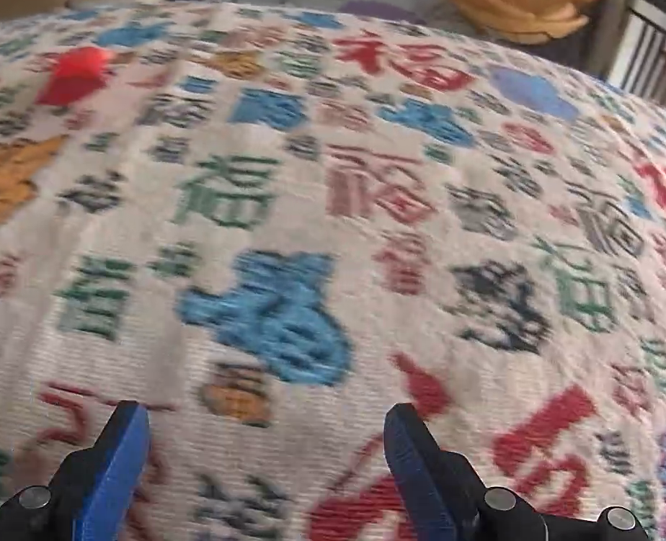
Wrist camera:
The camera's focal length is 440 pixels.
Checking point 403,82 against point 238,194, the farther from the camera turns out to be point 403,82.
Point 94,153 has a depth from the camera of 21 cm.
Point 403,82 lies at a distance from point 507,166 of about 11 cm.
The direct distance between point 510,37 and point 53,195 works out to 179 cm.
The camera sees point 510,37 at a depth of 149 cm.
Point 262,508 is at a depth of 11 cm.
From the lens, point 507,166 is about 25 cm away.
